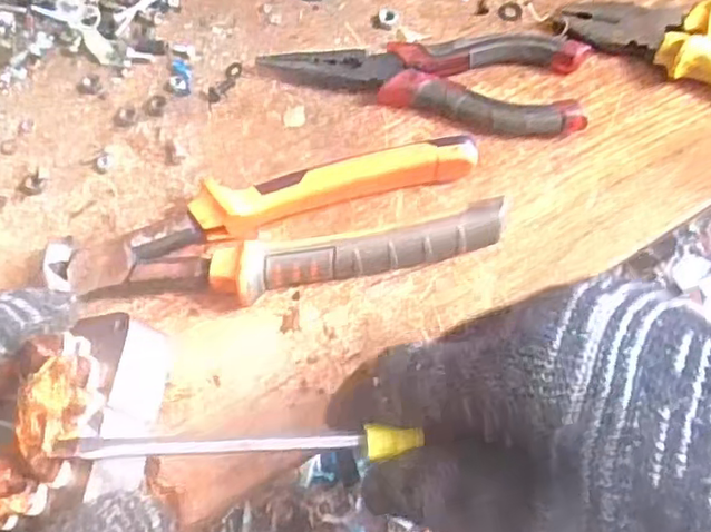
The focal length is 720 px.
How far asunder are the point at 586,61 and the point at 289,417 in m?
0.23

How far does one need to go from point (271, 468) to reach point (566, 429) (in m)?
0.15

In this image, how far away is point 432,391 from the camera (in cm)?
21.0

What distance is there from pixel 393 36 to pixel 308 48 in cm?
4.4

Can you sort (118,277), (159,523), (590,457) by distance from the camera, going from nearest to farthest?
(590,457) → (159,523) → (118,277)

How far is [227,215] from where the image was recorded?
314 mm

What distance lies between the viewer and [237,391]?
0.31 m

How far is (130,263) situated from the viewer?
1.018 feet

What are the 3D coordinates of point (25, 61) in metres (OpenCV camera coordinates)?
(-0.170, -0.105, 0.372)

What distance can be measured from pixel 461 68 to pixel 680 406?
0.22 m

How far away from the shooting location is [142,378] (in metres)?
0.25

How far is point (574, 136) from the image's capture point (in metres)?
0.34

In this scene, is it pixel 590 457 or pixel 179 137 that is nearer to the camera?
pixel 590 457

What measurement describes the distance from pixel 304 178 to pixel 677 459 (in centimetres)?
19.4

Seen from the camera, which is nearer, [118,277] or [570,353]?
[570,353]

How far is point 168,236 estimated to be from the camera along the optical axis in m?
0.32

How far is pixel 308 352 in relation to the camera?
1.027 feet

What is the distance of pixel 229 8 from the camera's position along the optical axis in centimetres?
38.4

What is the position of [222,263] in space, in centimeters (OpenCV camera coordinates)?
(-5.6, -0.1, 30.4)

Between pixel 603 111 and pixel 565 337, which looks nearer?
pixel 565 337

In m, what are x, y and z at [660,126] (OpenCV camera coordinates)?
(0.146, -0.067, 0.346)

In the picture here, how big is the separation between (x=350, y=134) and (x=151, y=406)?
166 mm

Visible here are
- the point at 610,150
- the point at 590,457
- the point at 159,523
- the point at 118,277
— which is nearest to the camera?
the point at 590,457
